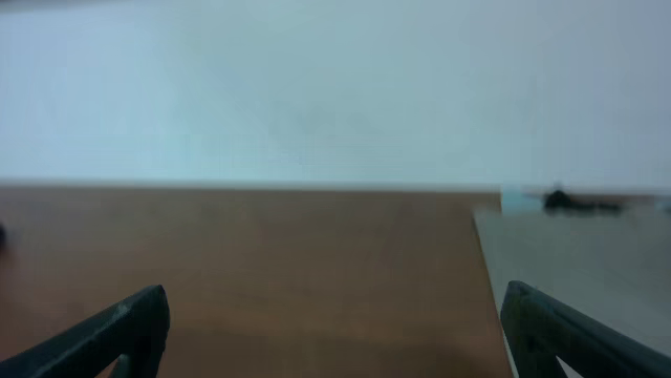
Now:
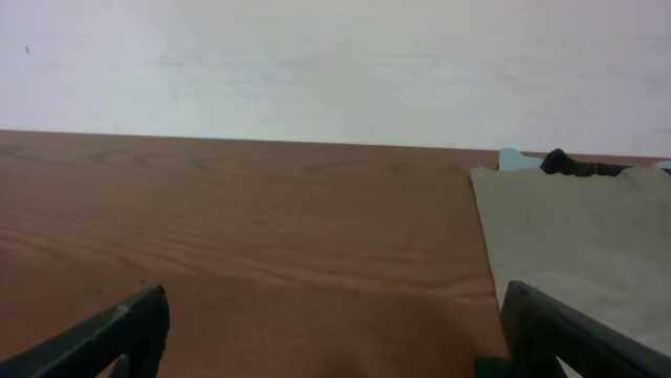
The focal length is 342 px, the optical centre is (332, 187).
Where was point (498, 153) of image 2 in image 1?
[500, 196]
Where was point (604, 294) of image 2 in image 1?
hidden
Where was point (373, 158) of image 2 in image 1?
[379, 200]
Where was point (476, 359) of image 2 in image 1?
out of view
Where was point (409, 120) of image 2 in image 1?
[412, 164]
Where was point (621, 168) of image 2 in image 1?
[621, 209]
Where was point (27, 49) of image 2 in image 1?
[58, 106]
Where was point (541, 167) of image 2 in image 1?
[543, 209]
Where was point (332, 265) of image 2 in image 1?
[341, 308]
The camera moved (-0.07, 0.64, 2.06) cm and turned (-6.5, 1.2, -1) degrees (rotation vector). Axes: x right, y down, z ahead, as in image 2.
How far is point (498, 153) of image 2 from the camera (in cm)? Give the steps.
Match in image 1: (500, 196)
Lens distortion: small
Without the rotation = (500, 196) rotated by (6.5, -1.2, 1) degrees = (492, 160)
Parallax in y = 160 - 153 = 7 px, too small to triangulate
Depth by eye ~ 56.1 cm
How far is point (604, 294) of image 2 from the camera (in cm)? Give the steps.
Match in image 1: hidden, so can't triangulate
Depth by eye ~ 28.6 cm
